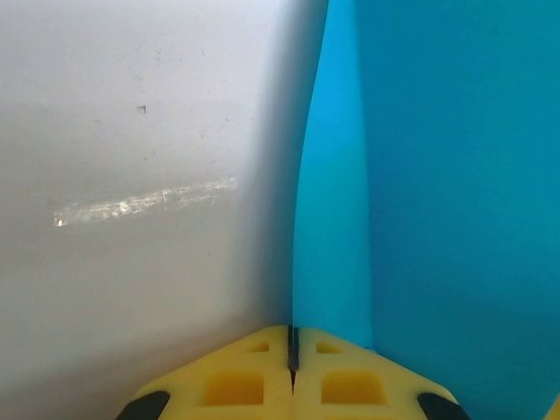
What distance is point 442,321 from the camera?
0.328ft

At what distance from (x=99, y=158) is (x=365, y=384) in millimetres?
61

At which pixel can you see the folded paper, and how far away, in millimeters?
(472,180), 91 millimeters

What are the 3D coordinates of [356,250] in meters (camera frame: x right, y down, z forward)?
(0.020, 0.011, 0.105)

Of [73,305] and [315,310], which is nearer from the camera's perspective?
[73,305]

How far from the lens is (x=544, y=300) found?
89mm

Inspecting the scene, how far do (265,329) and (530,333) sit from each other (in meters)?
0.061

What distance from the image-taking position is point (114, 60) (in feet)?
0.230

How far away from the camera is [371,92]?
0.101 meters

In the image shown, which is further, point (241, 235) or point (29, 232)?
point (241, 235)

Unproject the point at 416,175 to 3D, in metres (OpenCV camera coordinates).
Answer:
(0.034, -0.009, 0.098)

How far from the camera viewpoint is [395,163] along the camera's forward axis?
0.328 feet

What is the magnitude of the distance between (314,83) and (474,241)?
0.177 ft

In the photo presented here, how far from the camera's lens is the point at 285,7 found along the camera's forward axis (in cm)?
9.2

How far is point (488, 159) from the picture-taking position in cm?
8.9

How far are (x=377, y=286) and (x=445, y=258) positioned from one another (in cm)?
2.0

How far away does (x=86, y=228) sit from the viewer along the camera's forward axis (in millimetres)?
69

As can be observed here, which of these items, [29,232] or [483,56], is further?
[483,56]
